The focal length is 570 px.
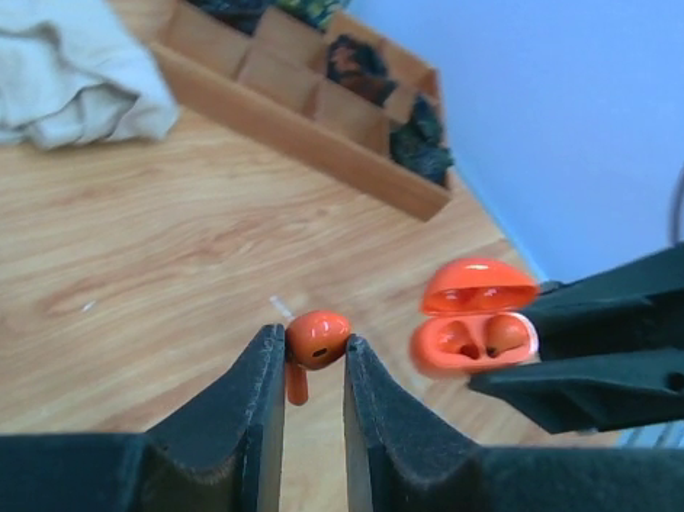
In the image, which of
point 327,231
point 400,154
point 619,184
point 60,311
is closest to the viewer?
point 60,311

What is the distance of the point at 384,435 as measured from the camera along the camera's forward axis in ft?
0.263

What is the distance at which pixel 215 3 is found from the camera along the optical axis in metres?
0.572

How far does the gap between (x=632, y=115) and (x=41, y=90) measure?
2.125 feet

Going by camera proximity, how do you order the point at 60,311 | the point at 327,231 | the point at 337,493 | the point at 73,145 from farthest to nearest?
1. the point at 327,231
2. the point at 73,145
3. the point at 337,493
4. the point at 60,311

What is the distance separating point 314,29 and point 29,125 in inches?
14.40

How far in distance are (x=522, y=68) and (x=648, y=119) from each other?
17.3cm

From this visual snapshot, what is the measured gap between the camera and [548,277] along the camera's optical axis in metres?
0.829

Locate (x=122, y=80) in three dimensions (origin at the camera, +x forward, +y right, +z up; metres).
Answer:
(0.442, -0.173, 0.138)

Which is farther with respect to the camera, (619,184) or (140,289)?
(619,184)

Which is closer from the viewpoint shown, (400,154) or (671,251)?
(671,251)

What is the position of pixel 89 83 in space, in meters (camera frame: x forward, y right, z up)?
(0.429, -0.194, 0.132)

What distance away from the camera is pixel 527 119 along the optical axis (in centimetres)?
79.0

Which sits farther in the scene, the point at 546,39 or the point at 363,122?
the point at 546,39

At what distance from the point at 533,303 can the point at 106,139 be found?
1.184 ft

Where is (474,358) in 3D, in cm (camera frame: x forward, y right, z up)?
(21.8, 5.0, -3.9)

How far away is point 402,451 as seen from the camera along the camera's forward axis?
7.4 cm

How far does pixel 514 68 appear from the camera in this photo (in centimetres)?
78.3

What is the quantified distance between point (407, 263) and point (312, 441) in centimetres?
24.3

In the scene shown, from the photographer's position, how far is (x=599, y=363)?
23.0 cm

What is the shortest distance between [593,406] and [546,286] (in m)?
0.067

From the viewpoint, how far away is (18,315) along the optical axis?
35.8 centimetres

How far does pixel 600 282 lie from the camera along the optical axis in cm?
24.8
